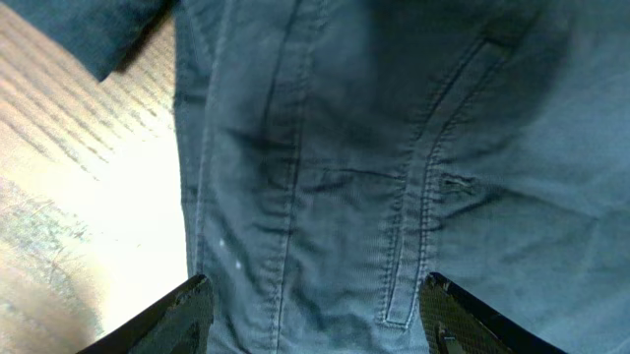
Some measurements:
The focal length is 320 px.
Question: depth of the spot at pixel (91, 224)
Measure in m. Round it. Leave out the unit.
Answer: 0.16

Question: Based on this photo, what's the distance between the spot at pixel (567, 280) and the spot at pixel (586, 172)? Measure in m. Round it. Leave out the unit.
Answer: 0.06

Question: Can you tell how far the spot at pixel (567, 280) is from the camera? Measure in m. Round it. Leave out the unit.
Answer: 0.19

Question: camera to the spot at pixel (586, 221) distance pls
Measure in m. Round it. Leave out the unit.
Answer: 0.18

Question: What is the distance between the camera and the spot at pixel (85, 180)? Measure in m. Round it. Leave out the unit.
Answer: 0.15

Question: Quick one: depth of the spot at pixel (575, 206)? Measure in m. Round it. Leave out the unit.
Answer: 0.18

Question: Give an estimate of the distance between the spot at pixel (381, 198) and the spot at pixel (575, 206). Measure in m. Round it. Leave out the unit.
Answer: 0.11

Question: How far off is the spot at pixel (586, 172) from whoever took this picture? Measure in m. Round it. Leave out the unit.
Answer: 0.17

